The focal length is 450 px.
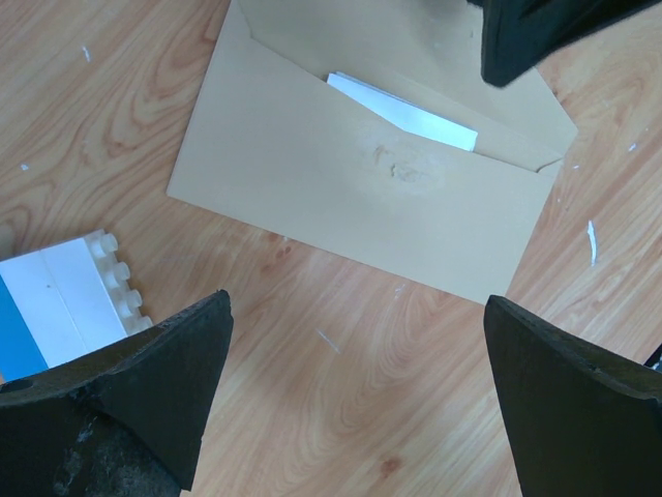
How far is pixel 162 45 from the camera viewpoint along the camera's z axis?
0.233m

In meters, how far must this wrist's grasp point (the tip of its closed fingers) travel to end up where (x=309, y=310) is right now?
0.126

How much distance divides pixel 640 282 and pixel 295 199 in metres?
0.261

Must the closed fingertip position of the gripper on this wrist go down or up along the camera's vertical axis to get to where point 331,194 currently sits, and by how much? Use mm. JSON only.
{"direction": "up", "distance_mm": 50}

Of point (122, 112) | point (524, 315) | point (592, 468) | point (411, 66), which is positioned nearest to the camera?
point (592, 468)

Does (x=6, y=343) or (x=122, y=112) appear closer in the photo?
(x=6, y=343)

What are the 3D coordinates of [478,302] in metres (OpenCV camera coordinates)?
(0.098, 0.036, 0.291)

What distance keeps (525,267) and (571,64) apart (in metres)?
0.134

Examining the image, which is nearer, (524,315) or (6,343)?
(524,315)

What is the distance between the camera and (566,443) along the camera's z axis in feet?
0.290

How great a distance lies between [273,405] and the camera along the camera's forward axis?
27.9 cm

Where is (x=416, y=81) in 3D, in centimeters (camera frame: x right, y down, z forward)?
(5.0, -9.7, 25.8)

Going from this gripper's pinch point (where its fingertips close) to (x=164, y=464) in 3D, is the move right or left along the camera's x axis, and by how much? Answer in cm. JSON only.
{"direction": "left", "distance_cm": 4.6}

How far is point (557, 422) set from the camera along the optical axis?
9.3 cm

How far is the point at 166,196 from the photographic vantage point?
247mm

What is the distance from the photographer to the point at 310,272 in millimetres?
268

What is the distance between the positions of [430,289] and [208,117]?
0.166 meters

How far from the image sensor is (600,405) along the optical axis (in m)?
0.076

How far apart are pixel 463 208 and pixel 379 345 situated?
0.102 metres

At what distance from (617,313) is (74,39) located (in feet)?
1.243

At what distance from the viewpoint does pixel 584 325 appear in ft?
1.022

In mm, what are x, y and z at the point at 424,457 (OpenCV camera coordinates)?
(66, 146, 306)

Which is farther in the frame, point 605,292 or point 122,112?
point 605,292

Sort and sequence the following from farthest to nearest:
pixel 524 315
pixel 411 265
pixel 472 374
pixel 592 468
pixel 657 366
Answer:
pixel 657 366
pixel 472 374
pixel 411 265
pixel 524 315
pixel 592 468

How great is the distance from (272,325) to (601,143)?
247 millimetres

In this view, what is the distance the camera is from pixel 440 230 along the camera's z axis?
27.7cm

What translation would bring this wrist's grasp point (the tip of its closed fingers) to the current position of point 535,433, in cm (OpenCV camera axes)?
(4.0, 2.6, -4.5)
